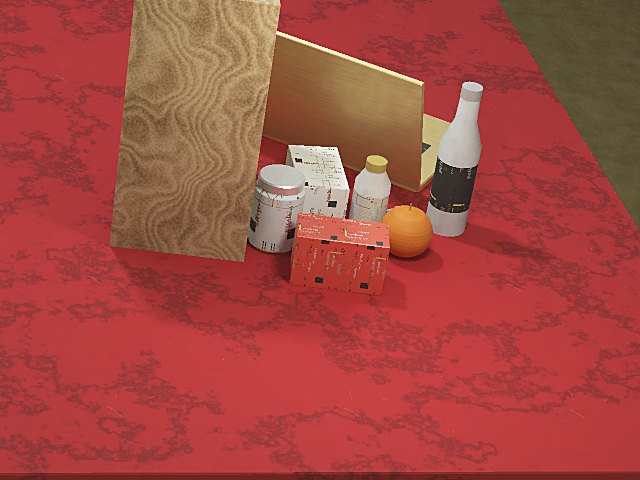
From this vantage point, how far off is the spot at column 434, row 205?
Answer: 2.85 m.
Would you say the box at column 339, row 254 lies more than 1.1 m from where the camera is? (yes/no)
Answer: Yes.
What distance is there between the box at column 339, row 254 and the laptop at column 351, row 111?
Answer: 0.33 m.
How far is the jar at column 276, row 208 to the bottle at column 371, row 191?
Answer: 0.16 m.
How far from the camera would you say the bottle at column 371, row 191 is?
Answer: 2.78 m.
Is the spot at column 633, row 136 located more distant from the camera compared to the jar at column 276, row 208? (yes/no)
Answer: Yes.
How far off is the laptop at column 351, row 111 from whoever took this picture?
Answer: 2.91 m.
